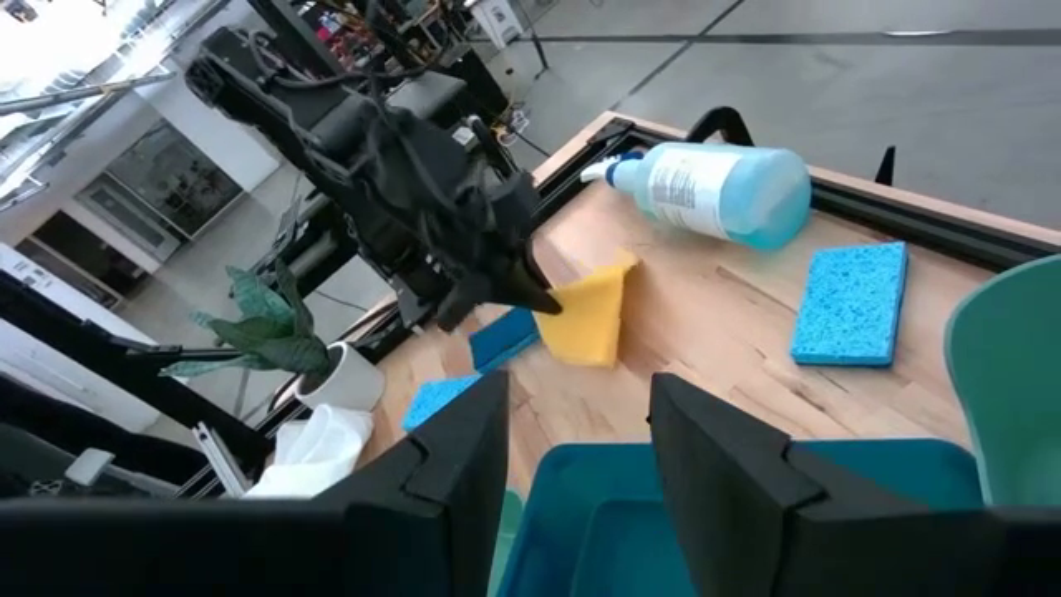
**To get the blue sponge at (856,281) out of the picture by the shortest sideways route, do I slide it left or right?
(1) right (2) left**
1

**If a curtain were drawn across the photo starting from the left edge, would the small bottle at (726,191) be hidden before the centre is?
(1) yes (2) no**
2

